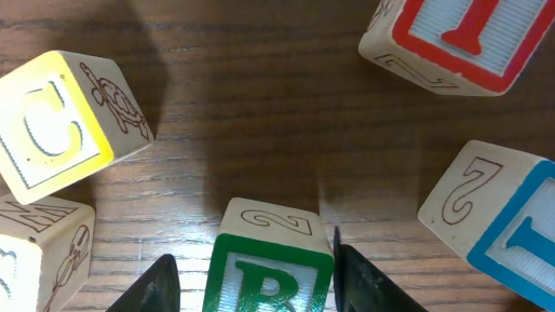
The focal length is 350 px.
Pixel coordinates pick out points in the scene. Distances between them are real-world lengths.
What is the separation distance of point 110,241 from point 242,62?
76 millimetres

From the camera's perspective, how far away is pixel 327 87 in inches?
4.31

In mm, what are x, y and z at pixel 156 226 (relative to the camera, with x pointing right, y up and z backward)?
(-42, -24, -117)

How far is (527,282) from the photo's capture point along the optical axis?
0.289 feet

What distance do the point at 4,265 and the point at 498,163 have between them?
13.2cm

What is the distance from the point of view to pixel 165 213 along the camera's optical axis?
116mm

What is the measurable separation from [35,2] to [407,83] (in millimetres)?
119

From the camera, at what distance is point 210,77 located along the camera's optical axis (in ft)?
0.35

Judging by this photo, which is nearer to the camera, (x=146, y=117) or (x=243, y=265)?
(x=243, y=265)

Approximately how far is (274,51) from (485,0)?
5.4 cm

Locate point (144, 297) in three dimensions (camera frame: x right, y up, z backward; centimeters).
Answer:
(-2.6, -2.8, -6.7)

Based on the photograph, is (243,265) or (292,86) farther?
(292,86)

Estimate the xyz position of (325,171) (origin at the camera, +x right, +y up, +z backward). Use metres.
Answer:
(0.015, -0.005, -0.114)

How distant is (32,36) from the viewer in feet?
0.34

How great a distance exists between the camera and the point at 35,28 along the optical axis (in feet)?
0.34

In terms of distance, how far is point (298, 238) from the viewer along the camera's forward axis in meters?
0.09

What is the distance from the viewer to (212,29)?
0.11 m

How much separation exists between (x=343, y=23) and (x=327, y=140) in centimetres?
3.6

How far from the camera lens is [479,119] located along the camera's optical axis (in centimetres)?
11.2

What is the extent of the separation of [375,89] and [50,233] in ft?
0.34
